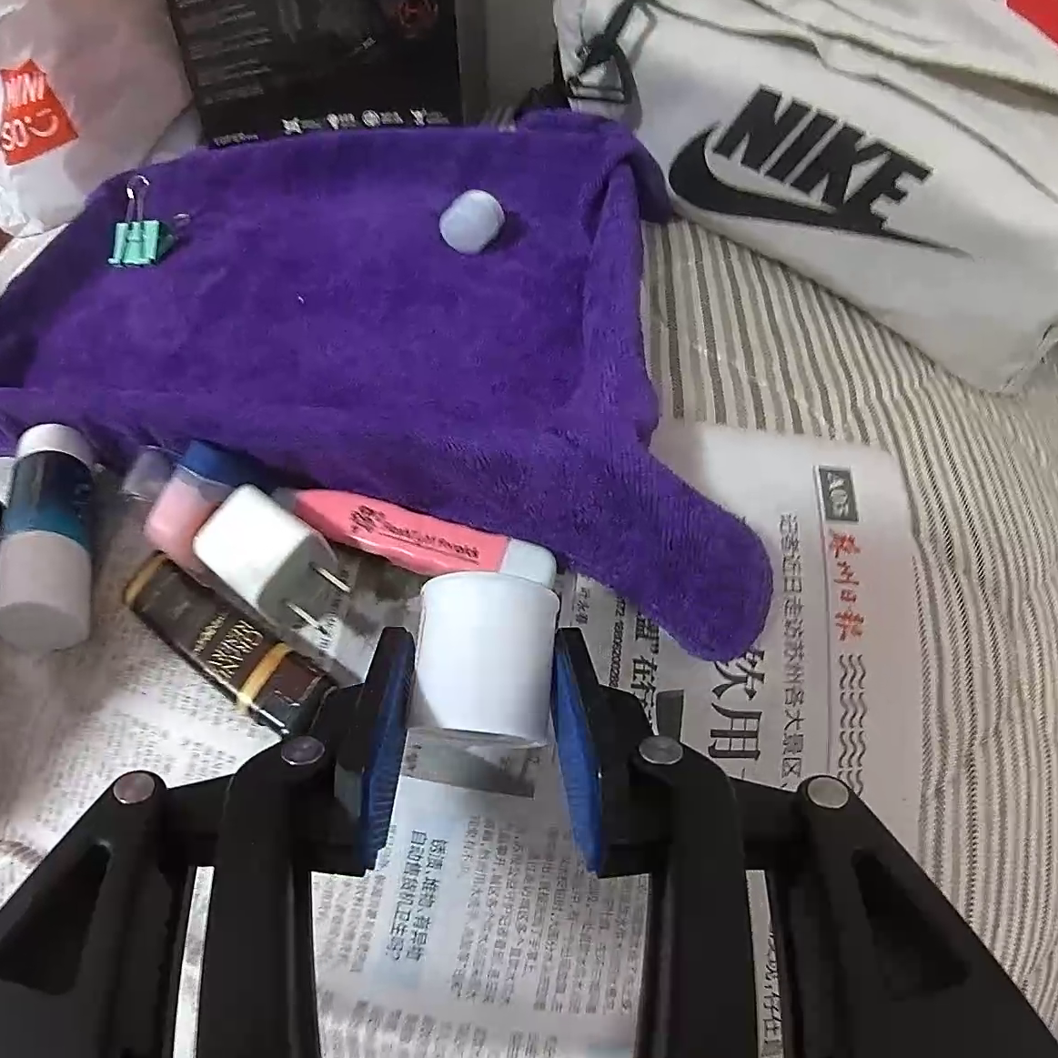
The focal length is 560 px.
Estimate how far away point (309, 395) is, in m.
0.19
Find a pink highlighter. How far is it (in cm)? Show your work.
Location: (416, 544)
Edge pixels: (405, 568), (420, 514)
Span in pixels = √((420 - 405)² + (568 - 514)²) = 56 px
Real span ≈ 1.6 cm
Distance from the camera = focal length × real span / span in pixels = 560 × 1.6 / 56 = 16.0 cm
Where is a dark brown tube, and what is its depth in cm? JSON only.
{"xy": [225, 644], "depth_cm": 14.1}
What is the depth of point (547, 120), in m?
0.24
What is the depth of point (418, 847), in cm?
11.9
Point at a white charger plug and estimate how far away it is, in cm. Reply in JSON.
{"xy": [266, 549], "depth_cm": 13.8}
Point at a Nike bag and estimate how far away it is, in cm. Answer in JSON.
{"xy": [880, 148], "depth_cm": 14.8}
